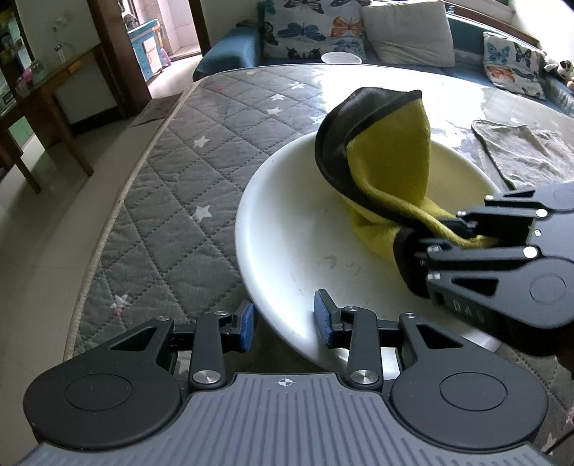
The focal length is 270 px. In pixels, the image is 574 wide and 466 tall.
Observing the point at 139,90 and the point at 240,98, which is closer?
the point at 240,98

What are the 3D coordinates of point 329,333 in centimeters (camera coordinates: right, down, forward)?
(1.8, 4.0, 10.3)

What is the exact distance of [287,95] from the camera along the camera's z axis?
371 mm

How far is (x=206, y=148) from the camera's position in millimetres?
311

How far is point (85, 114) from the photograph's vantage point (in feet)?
5.805

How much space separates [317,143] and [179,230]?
14.8 cm

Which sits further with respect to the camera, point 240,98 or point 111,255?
point 240,98

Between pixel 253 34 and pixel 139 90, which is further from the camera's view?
pixel 139 90

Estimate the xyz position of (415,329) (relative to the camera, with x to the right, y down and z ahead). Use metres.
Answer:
(0.045, 0.033, 0.081)

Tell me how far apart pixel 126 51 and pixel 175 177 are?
7.244ft

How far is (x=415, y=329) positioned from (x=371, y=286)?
0.324ft

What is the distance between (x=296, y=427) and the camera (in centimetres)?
4.5

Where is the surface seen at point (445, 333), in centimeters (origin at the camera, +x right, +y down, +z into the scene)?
(5.5, 3.3, 7.6)

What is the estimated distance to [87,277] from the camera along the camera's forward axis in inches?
8.62

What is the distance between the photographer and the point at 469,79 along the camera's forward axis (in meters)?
1.143

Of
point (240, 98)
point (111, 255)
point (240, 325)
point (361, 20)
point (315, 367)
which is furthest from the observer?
point (361, 20)

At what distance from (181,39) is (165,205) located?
420.6cm

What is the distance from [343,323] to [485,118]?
43.5cm

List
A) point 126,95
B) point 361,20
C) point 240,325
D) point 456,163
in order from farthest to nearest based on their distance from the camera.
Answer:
point 126,95
point 361,20
point 456,163
point 240,325

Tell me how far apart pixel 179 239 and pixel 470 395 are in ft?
0.785

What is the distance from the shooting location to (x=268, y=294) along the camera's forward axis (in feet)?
0.468

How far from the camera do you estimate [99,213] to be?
4.015ft

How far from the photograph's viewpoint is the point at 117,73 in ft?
4.990
